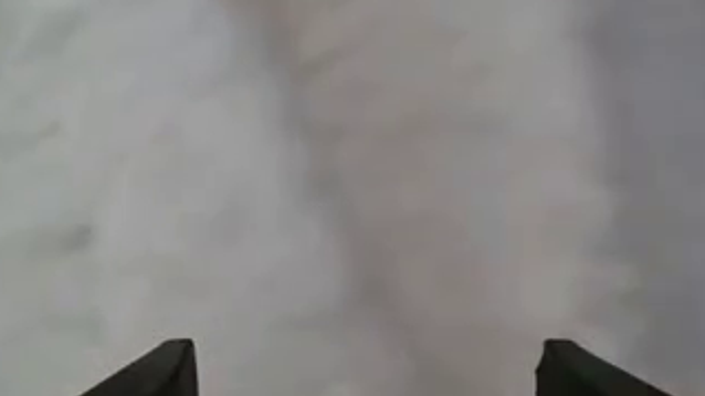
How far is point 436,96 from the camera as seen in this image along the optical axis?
206 mm

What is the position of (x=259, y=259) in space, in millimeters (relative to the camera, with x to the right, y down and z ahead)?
(-27, 18, 203)

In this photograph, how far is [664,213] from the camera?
198mm

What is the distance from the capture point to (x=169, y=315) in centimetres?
20.3

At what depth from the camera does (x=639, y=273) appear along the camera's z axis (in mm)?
196

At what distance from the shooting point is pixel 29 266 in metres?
0.208

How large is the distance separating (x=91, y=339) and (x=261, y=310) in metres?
0.052

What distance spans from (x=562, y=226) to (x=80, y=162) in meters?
0.139

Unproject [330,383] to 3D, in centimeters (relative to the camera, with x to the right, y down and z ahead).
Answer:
(-0.6, 5.2, 19.7)

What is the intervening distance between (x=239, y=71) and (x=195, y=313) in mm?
71

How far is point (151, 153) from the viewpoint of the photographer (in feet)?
0.688

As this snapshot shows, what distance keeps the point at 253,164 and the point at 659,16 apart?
4.66 inches

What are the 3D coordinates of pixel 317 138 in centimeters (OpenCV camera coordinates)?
(-1.1, -1.7, 20.6)

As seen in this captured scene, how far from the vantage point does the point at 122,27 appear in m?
0.215

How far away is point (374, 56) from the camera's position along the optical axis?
20.8 centimetres

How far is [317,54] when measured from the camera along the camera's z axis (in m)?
0.209

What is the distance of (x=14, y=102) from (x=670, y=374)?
0.203 metres

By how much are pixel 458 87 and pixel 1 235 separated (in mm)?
142
